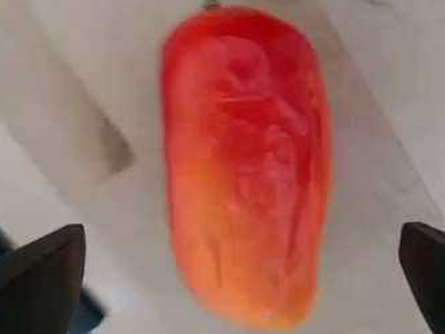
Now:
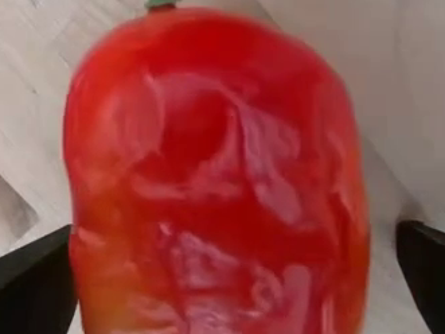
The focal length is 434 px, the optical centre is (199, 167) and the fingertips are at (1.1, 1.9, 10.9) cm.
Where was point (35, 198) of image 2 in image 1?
[138, 145]
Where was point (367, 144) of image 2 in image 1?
[384, 116]
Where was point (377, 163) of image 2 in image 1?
[388, 129]
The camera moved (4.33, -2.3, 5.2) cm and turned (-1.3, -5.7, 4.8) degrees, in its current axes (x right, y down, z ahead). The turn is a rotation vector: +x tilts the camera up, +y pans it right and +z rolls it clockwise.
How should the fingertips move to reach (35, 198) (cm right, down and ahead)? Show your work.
Same point in image 1: (138, 145)
Lens distortion: small
Corrected for the turn = (138, 145) rotated by (1.3, 5.7, -4.8) degrees = (179, 139)
Disparity in x = 179 - 35 = 144 px
Pixels from centre = 179 - 199 = -20 px
Depth = (focal length * move right - pixels from centre * move ahead) / disparity = (434 * 4.33 - (-20) * 5.2) / 144 = (1879.22 - (-104)) / 144 = 1983.22 / 144 = 13.8 cm
Right of the camera = (x - centre x) * depth / focal length = (35 - 199) * 13.8 / 434 = -5.2 cm
Down from the camera = (y - centre y) * depth / focal length = (198 - 167) * 13.8 / 434 = 1.0 cm
From the fingertips = (right, down, depth) - fingertips = (-5.2, 1.0, 13.8) - (1.1, 1.9, 10.9) = (-6.3, -0.9, 2.9) cm
Between the fingers? no
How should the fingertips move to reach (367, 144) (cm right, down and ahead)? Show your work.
Same point in image 1: (384, 116)
Lens distortion: small
Corrected for the turn = (384, 116) rotated by (1.3, 5.7, -4.8) degrees = (432, 85)
Disparity in x = 432 - 367 = 65 px
Pixels from centre = 432 - 199 = 233 px
Depth = (focal length * move right - pixels from centre * move ahead) / disparity = (434 * 4.33 - 233 * 5.2) / 65 = (1879.22 - 1211.6) / 65 = 667.62 / 65 = 10.3 cm
Right of the camera = (x - centre x) * depth / focal length = (367 - 199) * 10.3 / 434 = 4.0 cm
Down from the camera = (y - centre y) * depth / focal length = (144 - 167) * 10.3 / 434 = -0.5 cm
From the fingertips = (right, down, depth) - fingertips = (4.0, -0.5, 10.3) - (1.1, 1.9, 10.9) = (2.9, -2.4, -0.6) cm
Between the fingers? no
